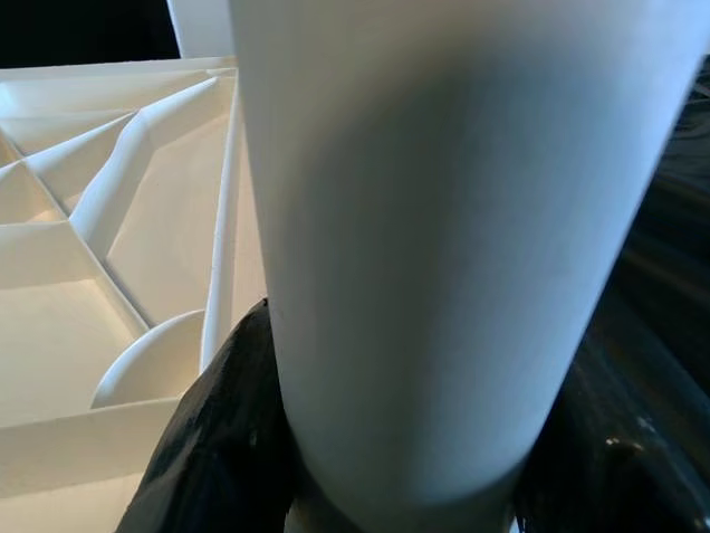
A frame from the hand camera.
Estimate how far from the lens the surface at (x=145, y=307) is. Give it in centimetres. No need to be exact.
Approximately 17 cm.

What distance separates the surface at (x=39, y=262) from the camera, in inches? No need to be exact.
Approximately 8 in.

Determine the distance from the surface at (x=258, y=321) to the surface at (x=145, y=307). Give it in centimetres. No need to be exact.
Approximately 12 cm.

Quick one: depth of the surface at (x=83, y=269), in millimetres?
Approximately 196 mm.

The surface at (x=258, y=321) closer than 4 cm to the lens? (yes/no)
No.

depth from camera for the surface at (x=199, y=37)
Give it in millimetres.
Approximately 528 mm.

